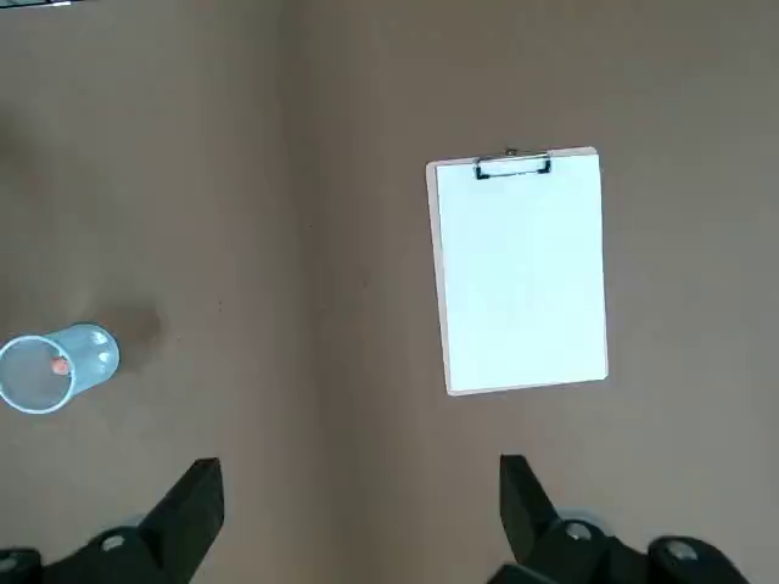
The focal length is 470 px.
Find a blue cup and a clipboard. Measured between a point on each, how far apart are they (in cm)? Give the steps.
Blue cup: pixel (33, 388), depth ≈ 54.9 cm
Clipboard: pixel (515, 215), depth ≈ 60.3 cm
Difference in the image plane ≈ 61.7 cm
Depth difference = 60.3 − 54.9 = 5.4 cm
Distance = √(difference in the image plane² + depth difference²) = √(61.7² + 5.4²) = 61.9 cm
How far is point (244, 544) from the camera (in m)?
0.648
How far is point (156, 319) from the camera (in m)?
0.613
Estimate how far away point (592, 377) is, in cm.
63.1
